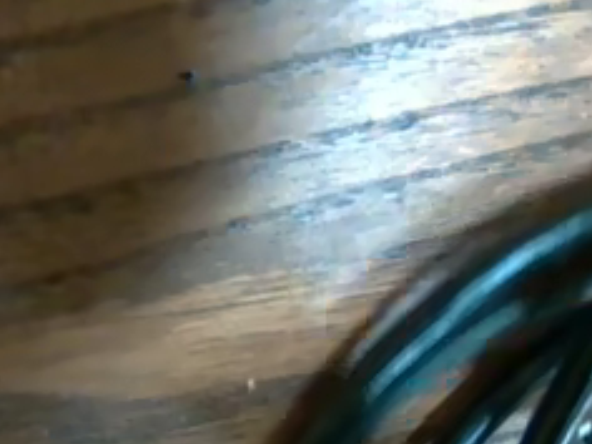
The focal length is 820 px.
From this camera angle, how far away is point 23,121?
7.5 cm

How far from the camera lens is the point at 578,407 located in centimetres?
9.1

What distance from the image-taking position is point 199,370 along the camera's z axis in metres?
0.086

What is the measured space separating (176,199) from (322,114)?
0.63 inches

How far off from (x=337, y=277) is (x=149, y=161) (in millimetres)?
22

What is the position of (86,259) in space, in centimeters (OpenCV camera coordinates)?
(-1.9, 0.4, 8.0)

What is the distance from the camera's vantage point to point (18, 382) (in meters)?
0.082

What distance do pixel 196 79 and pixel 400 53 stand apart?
0.76 inches

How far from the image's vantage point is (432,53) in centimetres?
8.0

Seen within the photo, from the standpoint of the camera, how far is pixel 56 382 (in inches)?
3.27

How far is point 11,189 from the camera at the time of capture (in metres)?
0.076

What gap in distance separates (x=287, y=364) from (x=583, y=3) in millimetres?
48

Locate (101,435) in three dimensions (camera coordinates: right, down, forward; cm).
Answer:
(-2.0, 2.2, 8.6)

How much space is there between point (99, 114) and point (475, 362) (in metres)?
0.049

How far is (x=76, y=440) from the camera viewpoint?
0.086m

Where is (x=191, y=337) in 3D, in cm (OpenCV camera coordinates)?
(-1.0, 1.2, 8.5)

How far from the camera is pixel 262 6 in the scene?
0.248 ft
